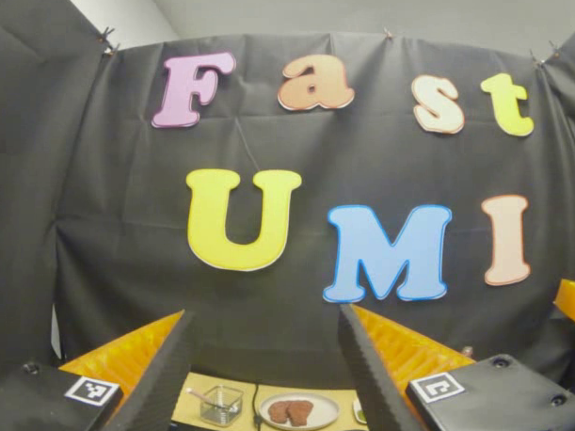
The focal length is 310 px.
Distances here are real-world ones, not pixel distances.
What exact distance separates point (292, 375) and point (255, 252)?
0.465 meters

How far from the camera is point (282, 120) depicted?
94.4 centimetres

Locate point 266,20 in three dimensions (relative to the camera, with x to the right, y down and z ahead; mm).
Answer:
(-155, -2039, 2233)

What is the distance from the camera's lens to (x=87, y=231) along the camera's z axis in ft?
2.865

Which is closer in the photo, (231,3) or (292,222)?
(292,222)

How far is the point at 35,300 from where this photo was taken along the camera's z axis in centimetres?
70.3

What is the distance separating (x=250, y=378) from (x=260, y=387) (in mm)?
45

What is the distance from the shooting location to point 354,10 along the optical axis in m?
1.996

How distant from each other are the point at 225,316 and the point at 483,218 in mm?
870

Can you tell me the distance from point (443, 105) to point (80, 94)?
1455 mm

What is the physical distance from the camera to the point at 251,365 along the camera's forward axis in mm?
829

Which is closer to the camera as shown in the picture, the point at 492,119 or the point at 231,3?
the point at 492,119

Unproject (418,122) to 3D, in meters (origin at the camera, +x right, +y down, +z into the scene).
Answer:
(0.453, -0.341, 0.910)

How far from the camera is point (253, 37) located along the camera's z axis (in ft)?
3.453

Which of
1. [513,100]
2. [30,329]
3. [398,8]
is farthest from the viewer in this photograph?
[398,8]

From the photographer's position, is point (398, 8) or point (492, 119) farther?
point (398, 8)

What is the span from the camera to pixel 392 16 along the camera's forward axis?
77.48 inches

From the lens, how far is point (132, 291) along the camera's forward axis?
2.812ft

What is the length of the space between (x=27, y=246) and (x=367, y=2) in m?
2.913

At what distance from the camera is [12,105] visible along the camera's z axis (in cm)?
62.6

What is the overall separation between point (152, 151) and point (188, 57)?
50.7 centimetres

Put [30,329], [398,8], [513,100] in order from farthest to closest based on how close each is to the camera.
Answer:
1. [398,8]
2. [513,100]
3. [30,329]

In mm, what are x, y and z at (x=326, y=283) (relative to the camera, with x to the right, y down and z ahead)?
(114, 228, 855)
